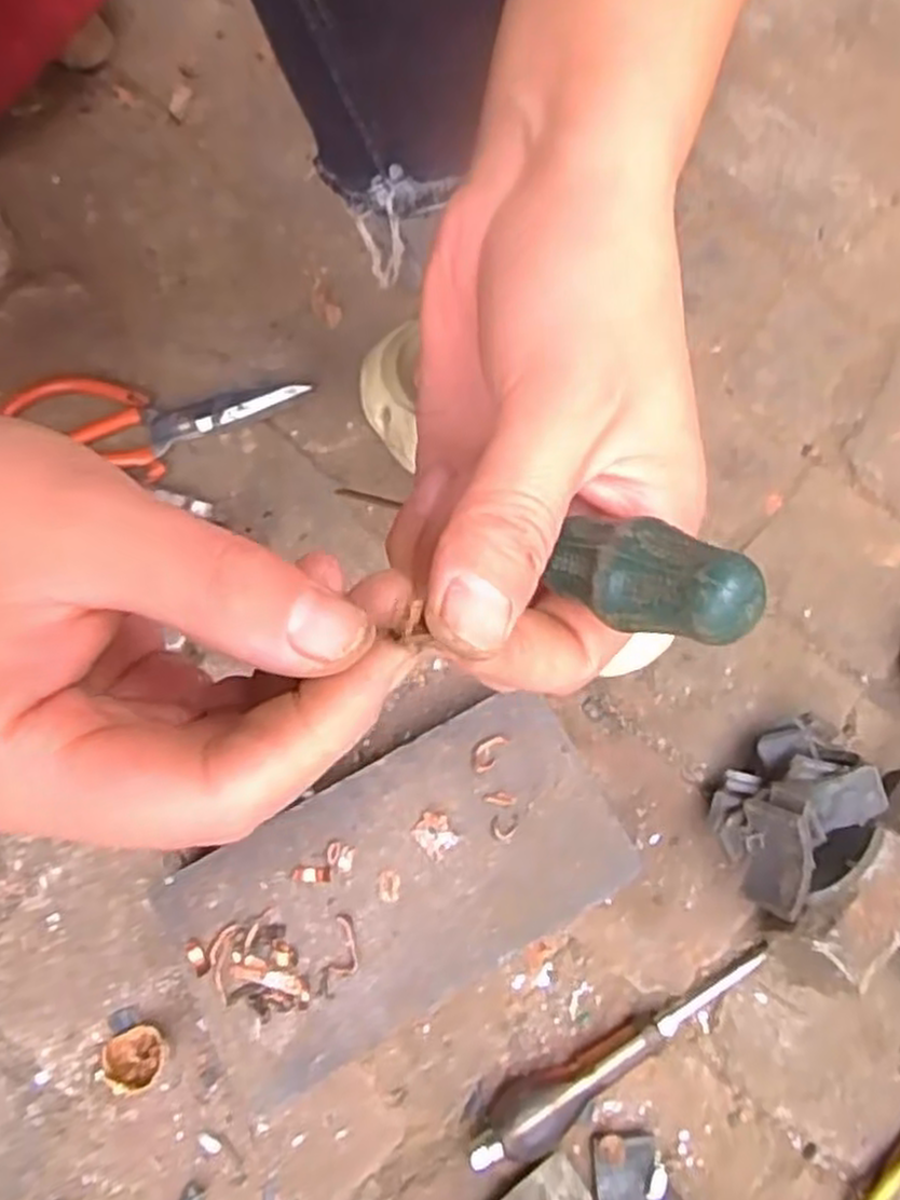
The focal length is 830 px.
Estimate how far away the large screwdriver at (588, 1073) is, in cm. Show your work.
Edges: (512, 1163), (760, 943)
Actual span across the line of sight ≈ 17.3 cm
Span in the image = √((760 - 512)² + (1163 - 943)²) = 332 px
Depth = focal length · actual span / span in the image = 830 · 17.3 / 332 = 43.2 cm
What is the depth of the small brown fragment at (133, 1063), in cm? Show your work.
Edges: (134, 1025), (134, 1094)
Actual span across the line of sight ≈ 3.5 cm
Span in the image = 1094 - 1025 = 69 px
Depth = focal length · actual span / span in the image = 830 · 3.5 / 69 = 42.1 cm
